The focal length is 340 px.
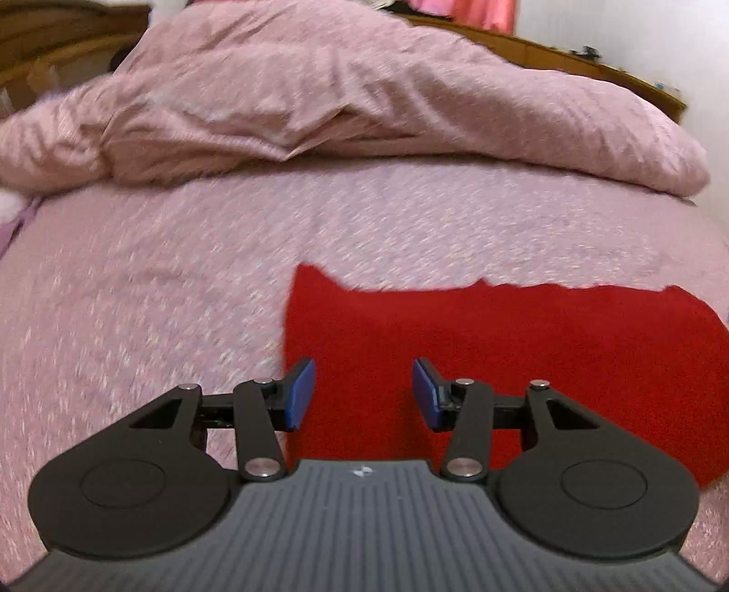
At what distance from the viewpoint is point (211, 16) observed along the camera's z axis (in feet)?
2.191

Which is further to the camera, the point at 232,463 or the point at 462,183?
the point at 462,183

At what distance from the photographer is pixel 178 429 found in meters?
0.068

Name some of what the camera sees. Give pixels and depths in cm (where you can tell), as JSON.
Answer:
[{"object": "red cardigan", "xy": [502, 364]}, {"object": "pink flowered bedsheet", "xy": [159, 296], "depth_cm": 27.8}]

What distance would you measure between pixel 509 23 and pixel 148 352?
120.47 inches

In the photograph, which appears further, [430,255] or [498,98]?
[498,98]

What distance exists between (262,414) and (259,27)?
3.268ft

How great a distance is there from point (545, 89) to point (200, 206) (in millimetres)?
600

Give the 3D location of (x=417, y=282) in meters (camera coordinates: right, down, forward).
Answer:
(0.049, -0.013, 0.311)

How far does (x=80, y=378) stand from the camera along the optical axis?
201mm

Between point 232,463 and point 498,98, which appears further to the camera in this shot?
point 498,98

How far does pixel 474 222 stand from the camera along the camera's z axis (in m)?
0.389

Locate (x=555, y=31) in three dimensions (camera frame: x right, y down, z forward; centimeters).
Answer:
(155.8, -213.8, 181.3)

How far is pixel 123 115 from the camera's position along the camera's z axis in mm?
376

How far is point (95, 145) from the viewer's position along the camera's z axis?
0.420m

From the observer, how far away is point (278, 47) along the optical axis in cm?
45.6

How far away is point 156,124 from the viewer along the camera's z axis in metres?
0.379

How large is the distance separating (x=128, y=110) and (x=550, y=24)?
9.952 ft
